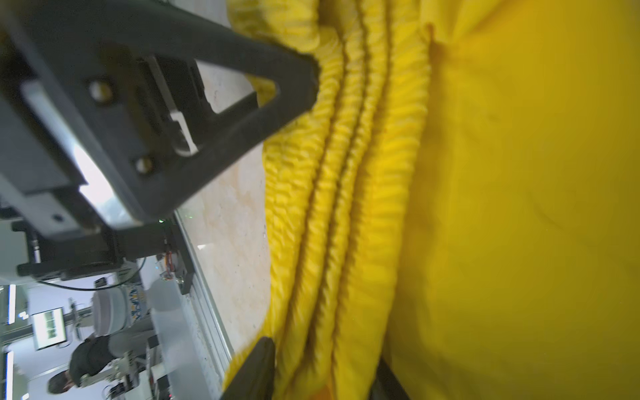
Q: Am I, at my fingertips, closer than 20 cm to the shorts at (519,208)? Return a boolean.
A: true
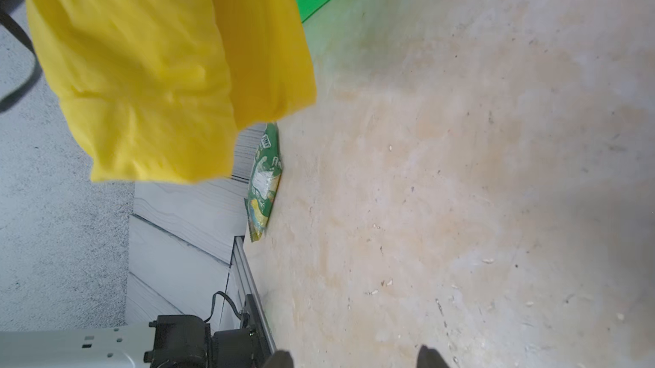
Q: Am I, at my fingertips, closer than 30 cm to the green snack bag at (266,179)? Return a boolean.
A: false
